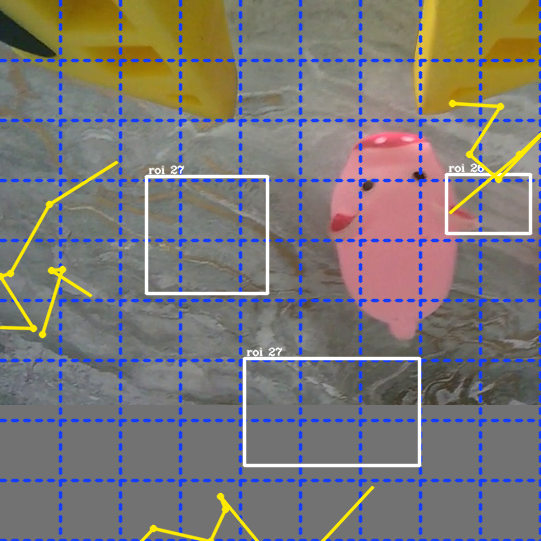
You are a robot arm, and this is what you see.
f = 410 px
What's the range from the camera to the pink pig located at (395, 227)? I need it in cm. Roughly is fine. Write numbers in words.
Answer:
Nine centimetres.
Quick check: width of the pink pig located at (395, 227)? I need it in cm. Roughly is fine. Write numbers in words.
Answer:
Three centimetres.
